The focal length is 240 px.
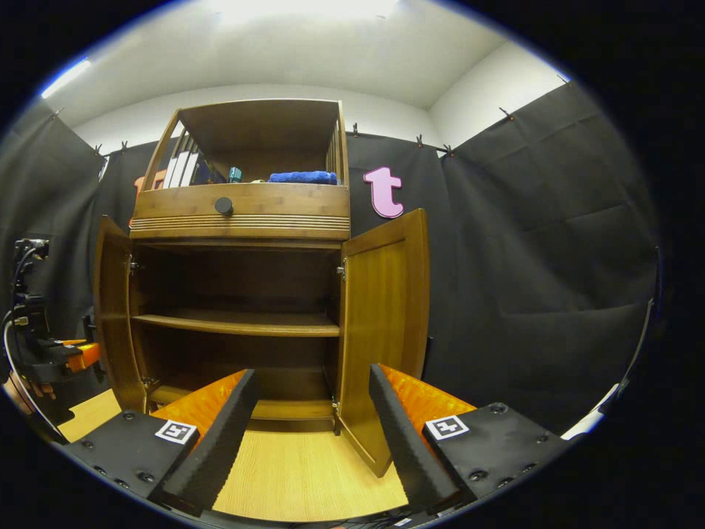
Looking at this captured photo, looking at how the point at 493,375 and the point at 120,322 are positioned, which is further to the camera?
the point at 493,375

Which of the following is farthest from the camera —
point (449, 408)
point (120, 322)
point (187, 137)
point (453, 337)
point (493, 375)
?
point (453, 337)

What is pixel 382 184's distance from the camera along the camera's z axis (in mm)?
1042

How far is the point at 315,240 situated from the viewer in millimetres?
507

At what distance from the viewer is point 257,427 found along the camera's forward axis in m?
0.495

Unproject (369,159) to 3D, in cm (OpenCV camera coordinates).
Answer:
(10.3, -58.8, 106.2)

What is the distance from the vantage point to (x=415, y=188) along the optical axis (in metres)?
1.101

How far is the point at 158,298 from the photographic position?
0.493 m

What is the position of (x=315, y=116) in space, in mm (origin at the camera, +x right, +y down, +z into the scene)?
(-100, -590, 666)

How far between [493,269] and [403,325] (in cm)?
85.4

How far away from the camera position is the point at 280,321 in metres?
0.593

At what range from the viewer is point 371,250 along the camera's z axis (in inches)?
15.79

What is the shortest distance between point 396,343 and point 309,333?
0.278 m

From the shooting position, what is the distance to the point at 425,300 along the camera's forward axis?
25.2 centimetres

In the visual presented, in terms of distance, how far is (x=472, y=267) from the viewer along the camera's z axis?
1.017 meters

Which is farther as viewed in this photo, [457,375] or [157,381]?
[457,375]

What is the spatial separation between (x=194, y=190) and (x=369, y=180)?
2.564ft

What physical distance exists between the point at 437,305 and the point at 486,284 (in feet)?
0.854

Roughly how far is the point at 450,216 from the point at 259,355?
44.93 inches

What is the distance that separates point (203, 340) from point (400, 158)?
132.7 cm

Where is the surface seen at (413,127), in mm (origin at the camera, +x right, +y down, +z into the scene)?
(656, -1480, 1867)

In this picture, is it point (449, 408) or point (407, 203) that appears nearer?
point (449, 408)

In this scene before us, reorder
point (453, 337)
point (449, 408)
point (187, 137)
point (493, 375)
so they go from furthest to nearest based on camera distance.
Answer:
1. point (453, 337)
2. point (493, 375)
3. point (187, 137)
4. point (449, 408)
